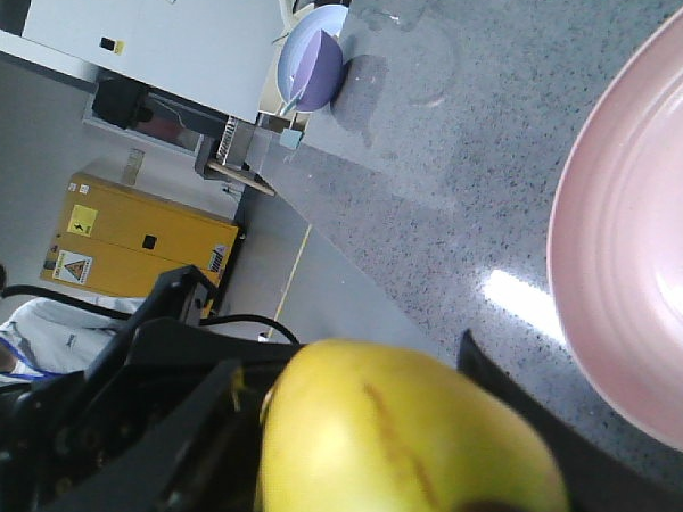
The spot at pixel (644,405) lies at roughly 22.7 cm from the camera.
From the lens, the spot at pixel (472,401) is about 7.6 cm away.
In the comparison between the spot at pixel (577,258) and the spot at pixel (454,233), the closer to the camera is the spot at pixel (577,258).
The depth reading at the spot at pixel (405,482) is 6.4 cm.
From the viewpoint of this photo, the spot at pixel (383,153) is 60.3 cm away.
